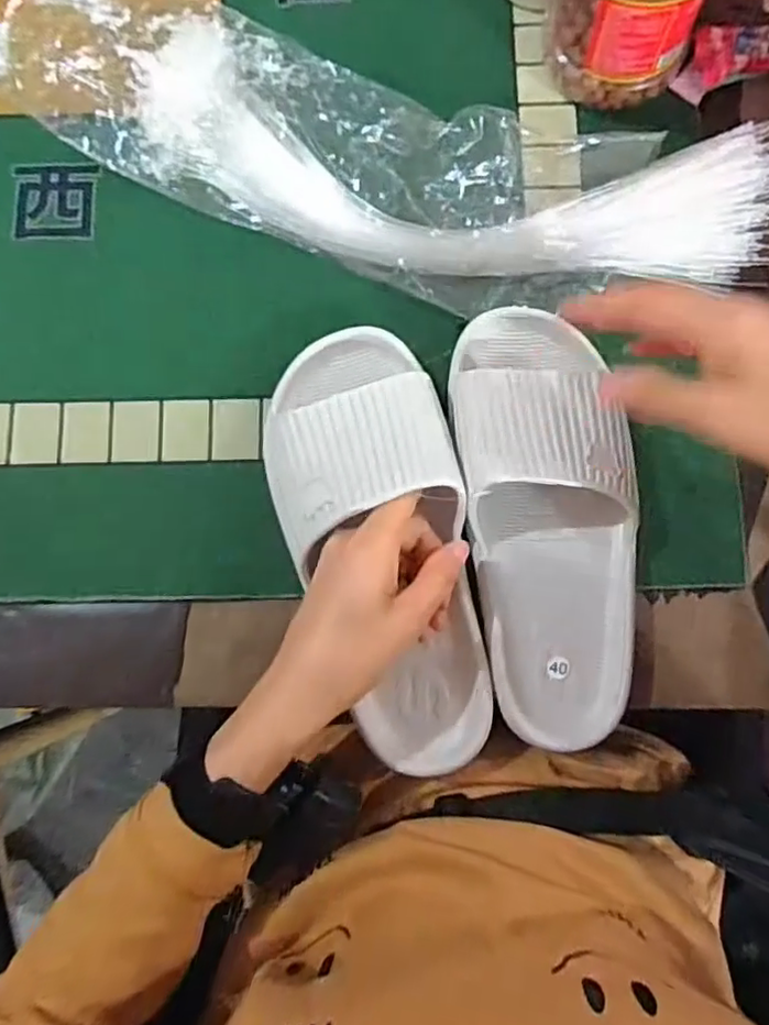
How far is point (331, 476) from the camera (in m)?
0.35
